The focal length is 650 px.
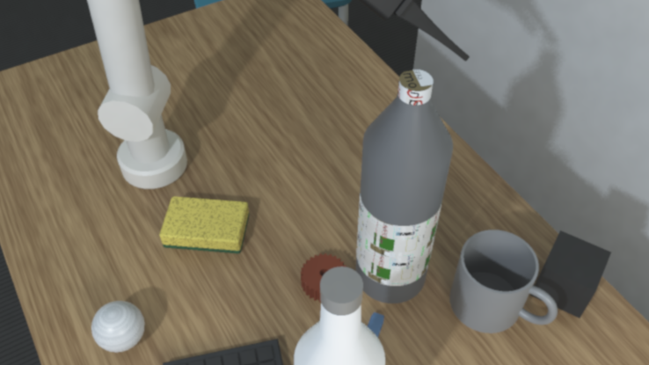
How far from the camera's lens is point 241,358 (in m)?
0.722

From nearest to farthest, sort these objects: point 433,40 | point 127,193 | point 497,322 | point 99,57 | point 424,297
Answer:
point 497,322, point 424,297, point 127,193, point 99,57, point 433,40

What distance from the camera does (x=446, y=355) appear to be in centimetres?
74.0

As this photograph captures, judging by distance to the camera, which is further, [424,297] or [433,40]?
[433,40]

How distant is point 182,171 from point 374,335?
1.547 ft

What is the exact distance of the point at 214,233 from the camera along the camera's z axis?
2.699ft

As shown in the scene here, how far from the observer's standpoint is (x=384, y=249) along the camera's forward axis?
0.705 meters

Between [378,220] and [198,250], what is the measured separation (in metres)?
0.275

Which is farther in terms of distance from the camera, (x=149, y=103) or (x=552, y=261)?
(x=149, y=103)

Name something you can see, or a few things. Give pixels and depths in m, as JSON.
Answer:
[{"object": "mug", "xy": [499, 272], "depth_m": 0.800}, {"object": "bottle", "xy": [401, 192], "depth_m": 0.629}, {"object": "block", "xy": [572, 273], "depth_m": 0.739}, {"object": "ball", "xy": [118, 326], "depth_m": 0.710}]

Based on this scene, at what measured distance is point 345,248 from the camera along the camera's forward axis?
0.839m

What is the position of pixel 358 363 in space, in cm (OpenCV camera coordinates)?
(2.6, 14.0, 50.2)

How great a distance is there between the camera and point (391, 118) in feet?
1.972

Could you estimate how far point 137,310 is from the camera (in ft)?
2.412

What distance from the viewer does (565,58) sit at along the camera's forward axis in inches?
46.19

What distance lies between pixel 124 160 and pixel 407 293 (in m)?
0.423

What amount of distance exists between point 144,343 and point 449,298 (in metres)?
0.364

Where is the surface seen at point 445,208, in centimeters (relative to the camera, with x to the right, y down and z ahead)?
(16.4, 3.5, 88.2)
